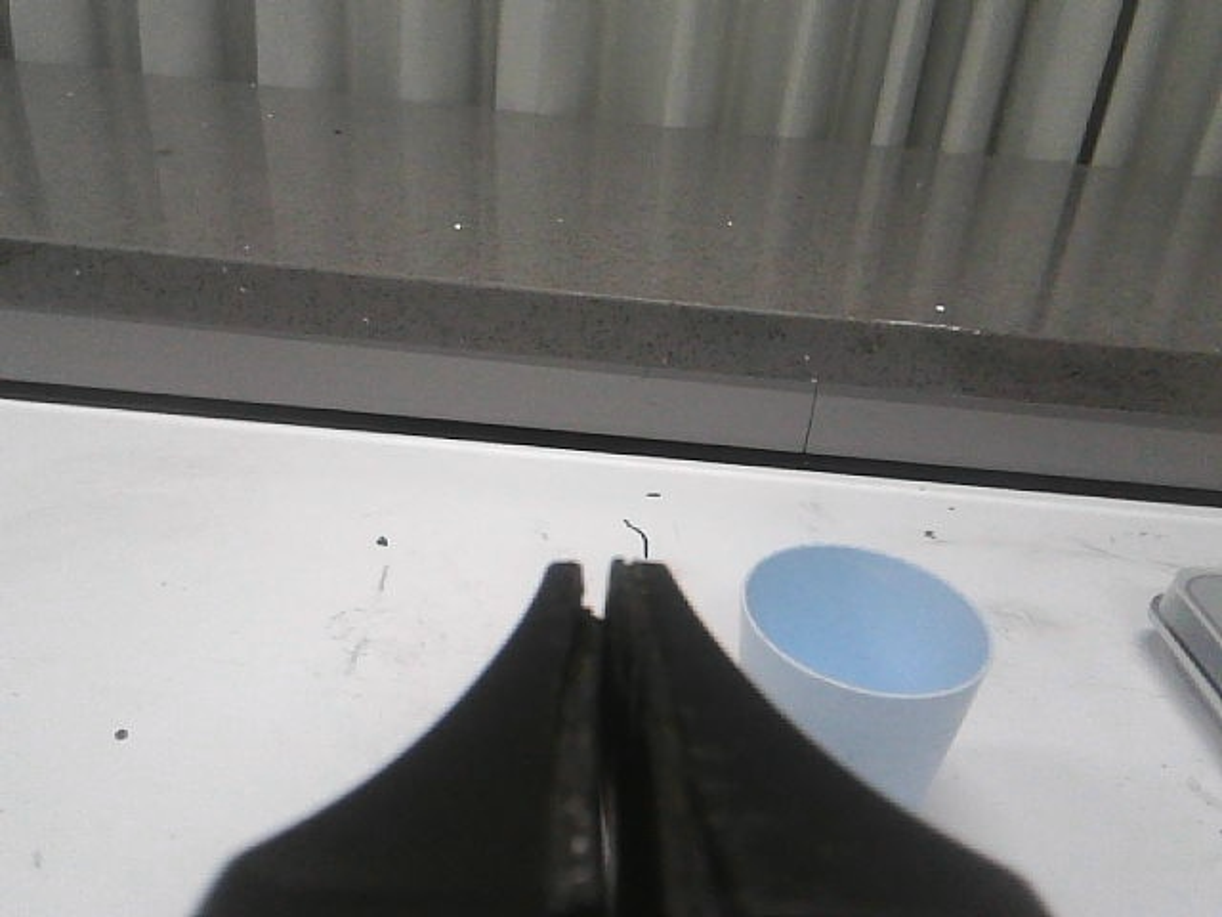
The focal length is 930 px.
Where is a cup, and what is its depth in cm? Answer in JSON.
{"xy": [863, 648], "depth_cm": 32.5}
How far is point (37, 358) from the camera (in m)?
0.546
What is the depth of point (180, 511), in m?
0.458
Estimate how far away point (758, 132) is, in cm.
108.8
